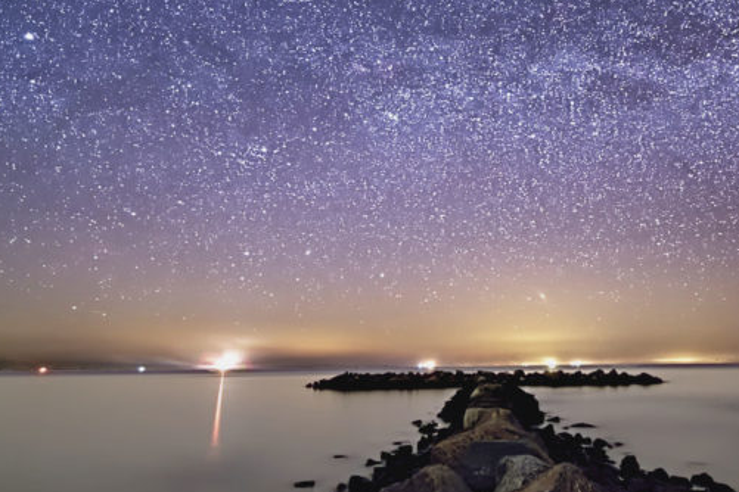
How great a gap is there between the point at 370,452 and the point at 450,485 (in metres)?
17.5

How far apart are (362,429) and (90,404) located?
37.3 m

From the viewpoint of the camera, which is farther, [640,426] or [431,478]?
[640,426]

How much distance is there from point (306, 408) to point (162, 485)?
2891 centimetres

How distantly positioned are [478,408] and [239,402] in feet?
157

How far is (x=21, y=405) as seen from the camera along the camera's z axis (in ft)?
212

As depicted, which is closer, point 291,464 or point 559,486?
point 559,486

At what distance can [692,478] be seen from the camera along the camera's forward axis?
55.5ft

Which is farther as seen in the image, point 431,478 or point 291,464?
point 291,464

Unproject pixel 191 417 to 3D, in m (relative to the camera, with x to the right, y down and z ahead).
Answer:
(-10.62, 10.62, 48.40)

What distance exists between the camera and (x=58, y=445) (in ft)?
113

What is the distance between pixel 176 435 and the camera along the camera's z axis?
37570 mm

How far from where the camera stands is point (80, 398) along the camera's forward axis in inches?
3010

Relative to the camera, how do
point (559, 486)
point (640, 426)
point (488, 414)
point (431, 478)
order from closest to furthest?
point (559, 486) < point (431, 478) < point (488, 414) < point (640, 426)

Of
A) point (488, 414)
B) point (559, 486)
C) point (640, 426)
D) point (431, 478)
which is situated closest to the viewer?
point (559, 486)

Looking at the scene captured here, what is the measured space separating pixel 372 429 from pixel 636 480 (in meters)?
21.6

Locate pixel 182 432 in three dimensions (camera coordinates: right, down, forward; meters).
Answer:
(-8.94, 9.25, 38.96)

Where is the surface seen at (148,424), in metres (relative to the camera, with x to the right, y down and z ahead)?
(-11.89, 9.89, 43.81)

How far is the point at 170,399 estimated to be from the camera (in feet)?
232

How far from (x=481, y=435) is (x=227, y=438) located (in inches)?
942

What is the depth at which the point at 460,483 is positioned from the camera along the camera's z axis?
10922mm

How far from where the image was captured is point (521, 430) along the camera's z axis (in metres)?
15.1

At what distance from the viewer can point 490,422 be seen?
1452cm
